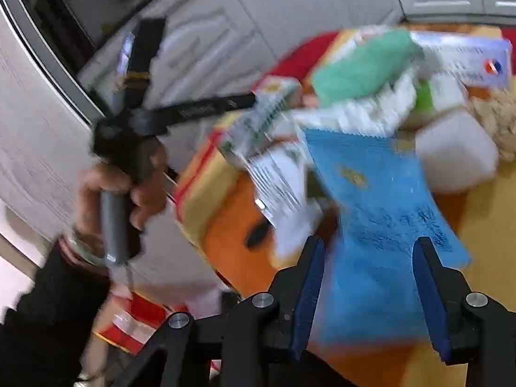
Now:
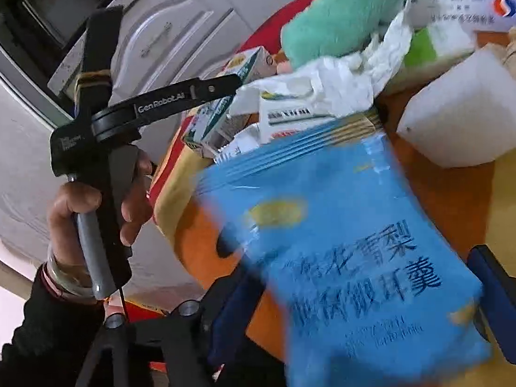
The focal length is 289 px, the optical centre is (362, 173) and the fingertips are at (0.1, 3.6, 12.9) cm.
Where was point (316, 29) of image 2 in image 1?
[344, 79]
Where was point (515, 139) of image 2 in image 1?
[481, 176]
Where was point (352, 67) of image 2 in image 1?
[370, 113]
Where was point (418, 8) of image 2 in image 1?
[424, 65]
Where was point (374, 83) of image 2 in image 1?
[386, 128]
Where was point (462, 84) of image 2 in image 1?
[443, 134]
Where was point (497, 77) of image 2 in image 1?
[471, 130]
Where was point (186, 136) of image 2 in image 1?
[223, 145]
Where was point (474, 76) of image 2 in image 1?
[453, 129]
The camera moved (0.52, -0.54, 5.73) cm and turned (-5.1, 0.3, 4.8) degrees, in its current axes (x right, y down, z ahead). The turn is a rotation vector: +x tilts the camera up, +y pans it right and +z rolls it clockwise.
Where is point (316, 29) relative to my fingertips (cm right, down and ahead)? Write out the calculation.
In image 1: (344, 79)
Lens distortion: too large to triangulate
Depth by eye ~ 17.7 cm
Right of the camera ~ -3.1 cm
Down from the camera ~ -9.8 cm
Offset = (right, down, depth) - fingertips = (-3.1, -9.8, 17.7) - (0.1, 3.6, 12.9) = (-3.2, -13.4, 4.8) cm
Is that point where the fingertips would close? no
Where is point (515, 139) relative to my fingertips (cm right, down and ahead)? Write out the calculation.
In image 1: (481, 176)
Lens distortion: too large to triangulate
Depth by eye ~ 11.6 cm
Right of the camera ~ 6.9 cm
Down from the camera ~ -1.5 cm
Offset = (right, down, depth) - fingertips = (6.9, -1.5, 11.6) - (0.1, 3.6, 12.9) = (6.8, -5.1, -1.3) cm
Is that point where the fingertips would close? no
